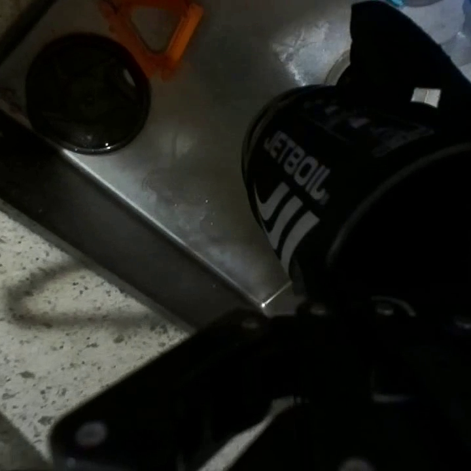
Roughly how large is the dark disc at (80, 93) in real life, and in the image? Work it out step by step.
Real span ≈ 11.0 cm
Opposite edges: (26, 93), (150, 93)
Span in the image = 150 - 26 = 124 px
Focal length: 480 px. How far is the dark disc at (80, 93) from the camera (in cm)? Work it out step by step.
Depth = focal length * real span / span in the image = 480 * 11.0 / 124 = 42.6 cm
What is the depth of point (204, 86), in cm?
46.5
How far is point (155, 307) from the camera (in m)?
0.40
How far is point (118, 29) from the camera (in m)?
0.41
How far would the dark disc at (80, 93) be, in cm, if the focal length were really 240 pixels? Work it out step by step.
Depth = focal length * real span / span in the image = 240 * 11.0 / 124 = 21.3 cm
